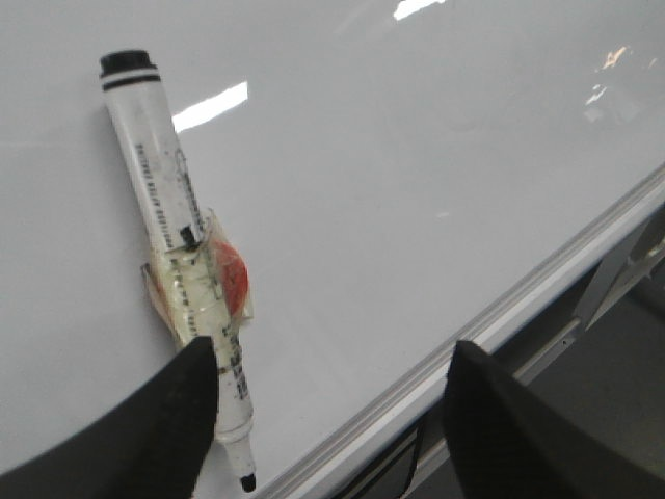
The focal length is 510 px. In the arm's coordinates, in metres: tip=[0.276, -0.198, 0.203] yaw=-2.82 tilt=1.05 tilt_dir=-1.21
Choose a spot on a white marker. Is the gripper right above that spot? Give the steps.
White marker: pixel (185, 288)
Going straight down, the gripper lands at: (342, 491)
Offset right in the picture ≈ -0.043 m
Offset up in the picture ≈ 0.033 m
Picture right, in the arm's axes = (cos(yaw), sin(yaw)) = (cos(-2.82), sin(-2.82)) = (-0.949, -0.316)
Picture up, in the arm's axes = (-sin(yaw), cos(yaw)) = (0.316, -0.949)
Move = offset right * picture right + offset up * picture up = -0.043 * (-0.949, -0.316) + 0.033 * (0.316, -0.949) = (0.051, -0.018) m
Target = tip + move = (0.276, -0.198) + (0.051, -0.018) = (0.327, -0.216) m
Distance to move = sqrt(0.051^2 + (-0.018)^2) = 0.054 m
Lined up (within 0.02 m)? 0.054 >= 0.02, so no
